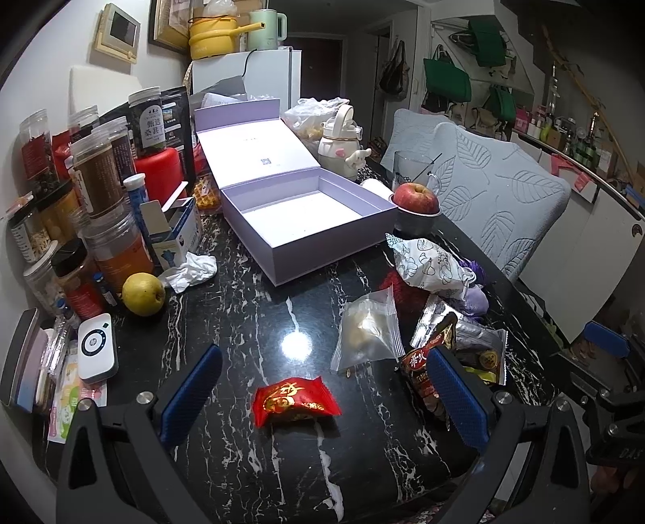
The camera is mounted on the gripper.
how far away is the yellow fruit located at (143, 293) from the camera in this shot
Answer in mm.
around 231mm
how far away is the crumpled tissue located at (189, 271) from the camera in this shot
Answer in mm.
around 294mm
how far away is the black marbled worktop located at (241, 306) from the camera in this shot
Answer in mm.
around 283mm
how far away is pixel (418, 119) from the camera in this shot
Answer in mm.
around 878mm
how far away is pixel (192, 267) from the camera in this shot
Answer in mm.
around 296mm
how far away is pixel (448, 344) from the camera in this shot
Answer in mm.
around 175mm
is the camera less than 300mm away from pixel (242, 464)
Reply YES or NO.
YES
